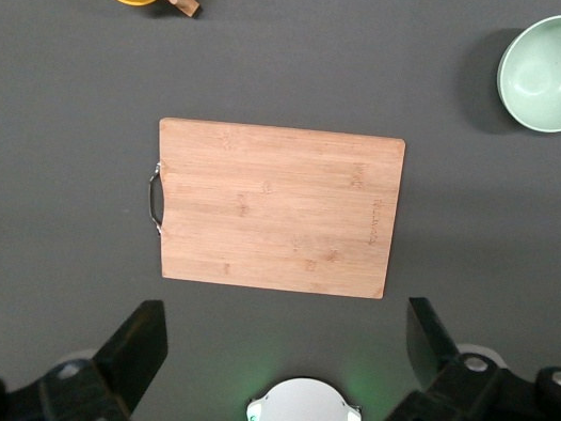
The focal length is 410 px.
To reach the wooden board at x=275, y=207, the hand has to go left.
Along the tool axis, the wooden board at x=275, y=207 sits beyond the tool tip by 0.414 meters.
